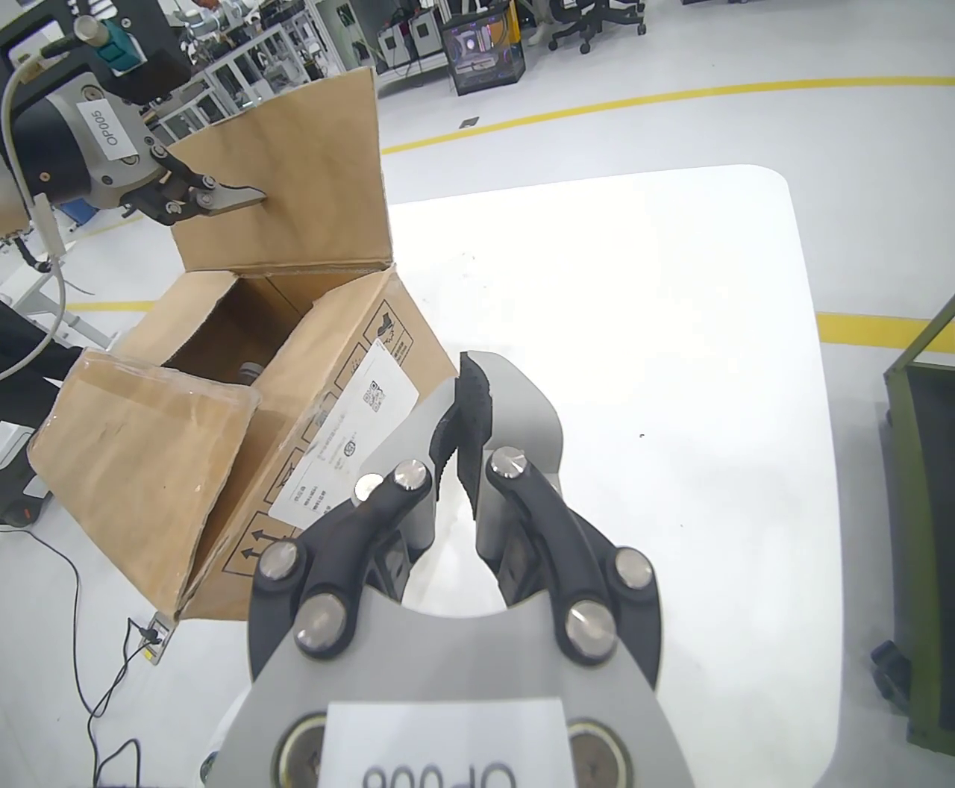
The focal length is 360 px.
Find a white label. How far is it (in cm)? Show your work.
Pixel: (379, 395)
Edges: (293, 525), (399, 366)
Apparent size = √((399 - 293)² + (525 - 366)²) = 191 px
Physical size ≈ 13.9 cm
Depth = focal length · physical size / apparent size = 360 · 13.9 / 191 = 26.2 cm
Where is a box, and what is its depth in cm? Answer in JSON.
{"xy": [170, 460], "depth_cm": 21.6}
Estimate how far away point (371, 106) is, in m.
0.224
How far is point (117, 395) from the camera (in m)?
0.271
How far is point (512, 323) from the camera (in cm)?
40.3
